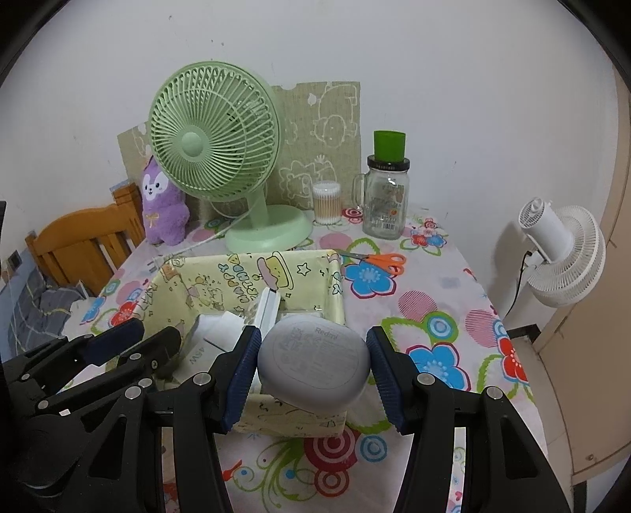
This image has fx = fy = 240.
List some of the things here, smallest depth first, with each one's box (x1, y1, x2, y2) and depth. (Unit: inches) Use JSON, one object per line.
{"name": "green desk fan", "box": [149, 61, 312, 253], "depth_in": 9.3}
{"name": "orange scissors", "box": [337, 251, 407, 276], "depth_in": 14.4}
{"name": "glass mason jar mug", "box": [353, 155, 409, 240], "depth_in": 14.6}
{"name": "purple plush toy", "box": [142, 157, 190, 246], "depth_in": 17.2}
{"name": "cotton swab container", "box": [312, 181, 342, 225], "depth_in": 17.3}

